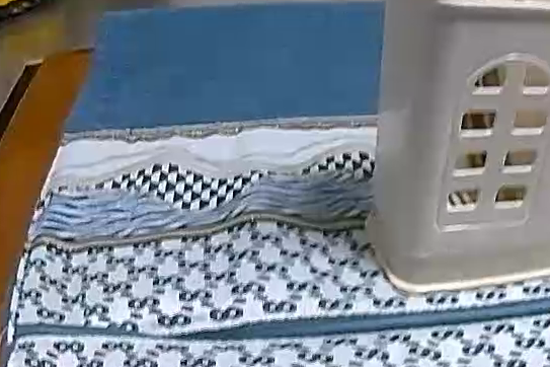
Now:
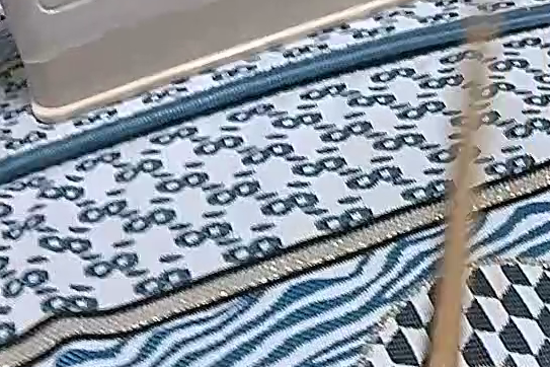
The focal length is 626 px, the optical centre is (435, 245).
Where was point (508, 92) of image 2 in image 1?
out of view
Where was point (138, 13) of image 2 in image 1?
[492, 242]
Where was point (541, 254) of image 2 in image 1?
out of view
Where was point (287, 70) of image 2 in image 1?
out of view
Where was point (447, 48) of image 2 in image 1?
out of view
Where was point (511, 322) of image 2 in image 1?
out of view
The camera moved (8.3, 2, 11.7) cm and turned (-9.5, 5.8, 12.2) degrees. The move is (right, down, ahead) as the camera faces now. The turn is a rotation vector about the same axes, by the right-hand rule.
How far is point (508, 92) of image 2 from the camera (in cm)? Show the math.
Same point in image 1: out of view, so can't triangulate
Depth by eye ≈ 19.7 cm
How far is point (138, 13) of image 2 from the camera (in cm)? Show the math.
Same point in image 1: (492, 242)
Lens distortion: too large to triangulate
Depth by eye ≈ 16.8 cm
